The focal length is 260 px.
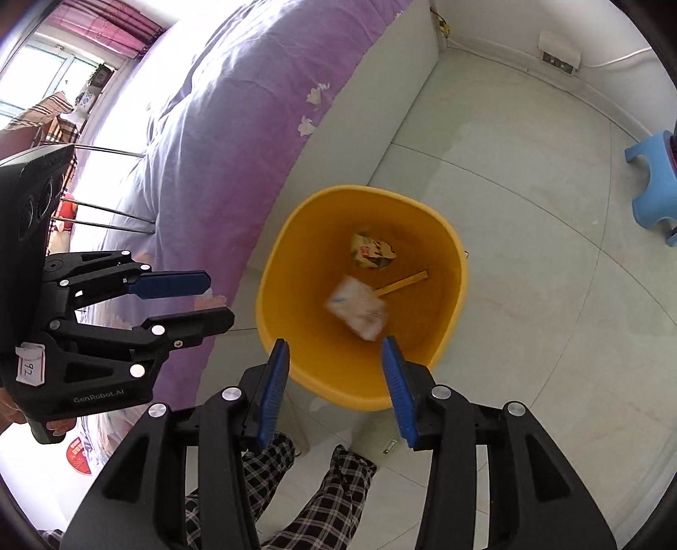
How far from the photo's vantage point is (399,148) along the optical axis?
641mm

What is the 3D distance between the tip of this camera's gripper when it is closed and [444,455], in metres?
0.082

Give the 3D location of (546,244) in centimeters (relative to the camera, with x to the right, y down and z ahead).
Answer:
(50.2, -8.2, 47.6)

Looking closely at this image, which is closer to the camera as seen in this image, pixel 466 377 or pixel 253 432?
pixel 253 432

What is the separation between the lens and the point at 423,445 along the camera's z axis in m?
0.064

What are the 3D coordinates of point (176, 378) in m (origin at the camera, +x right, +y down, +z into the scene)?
(-0.242, 0.151, 0.315)

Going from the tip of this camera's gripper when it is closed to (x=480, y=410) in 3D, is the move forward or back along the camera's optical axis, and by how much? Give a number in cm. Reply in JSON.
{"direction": "back", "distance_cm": 5.7}

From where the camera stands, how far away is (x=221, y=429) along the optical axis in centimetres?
6.1

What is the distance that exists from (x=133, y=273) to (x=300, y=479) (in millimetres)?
825

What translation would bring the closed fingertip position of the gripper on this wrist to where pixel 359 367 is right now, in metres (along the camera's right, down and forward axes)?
(0.028, 0.086, 0.217)

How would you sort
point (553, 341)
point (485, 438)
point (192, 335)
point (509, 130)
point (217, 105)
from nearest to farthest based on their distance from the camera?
point (485, 438) → point (192, 335) → point (217, 105) → point (553, 341) → point (509, 130)

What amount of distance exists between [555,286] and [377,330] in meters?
0.456

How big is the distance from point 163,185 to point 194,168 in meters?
0.049

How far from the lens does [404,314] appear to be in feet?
1.464

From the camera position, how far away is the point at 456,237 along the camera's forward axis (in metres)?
0.217

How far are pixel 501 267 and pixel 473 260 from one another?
0.070 metres

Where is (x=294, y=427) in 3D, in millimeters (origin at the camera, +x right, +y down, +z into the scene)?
(-125, 431, 654)

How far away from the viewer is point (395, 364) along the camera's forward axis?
98mm

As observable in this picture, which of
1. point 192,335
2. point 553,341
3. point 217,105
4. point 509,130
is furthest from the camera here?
point 509,130

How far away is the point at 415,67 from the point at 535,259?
1.996ft

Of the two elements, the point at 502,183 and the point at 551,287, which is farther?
the point at 502,183

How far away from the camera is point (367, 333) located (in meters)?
0.431

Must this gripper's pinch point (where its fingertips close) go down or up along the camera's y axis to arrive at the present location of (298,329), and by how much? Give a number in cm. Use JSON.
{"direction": "down", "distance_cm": 3.4}

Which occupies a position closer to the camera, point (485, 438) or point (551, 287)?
point (485, 438)

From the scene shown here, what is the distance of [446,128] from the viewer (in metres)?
0.595

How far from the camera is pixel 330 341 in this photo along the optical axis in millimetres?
395

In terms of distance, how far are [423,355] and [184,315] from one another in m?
0.267
